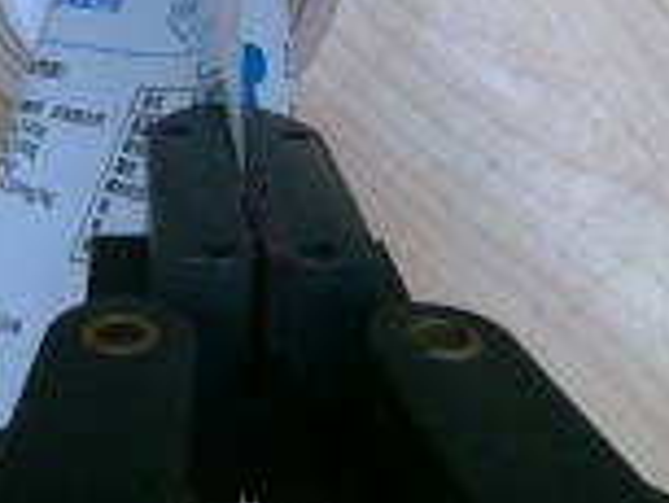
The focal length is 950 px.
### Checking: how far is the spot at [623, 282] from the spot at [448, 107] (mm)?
74 mm

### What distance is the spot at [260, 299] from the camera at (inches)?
3.4 in

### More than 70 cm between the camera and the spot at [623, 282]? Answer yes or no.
No

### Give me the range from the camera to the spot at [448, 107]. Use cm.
28.9 cm

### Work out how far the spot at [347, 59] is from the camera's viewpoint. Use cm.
28.1 cm

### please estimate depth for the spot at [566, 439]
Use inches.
2.7 in

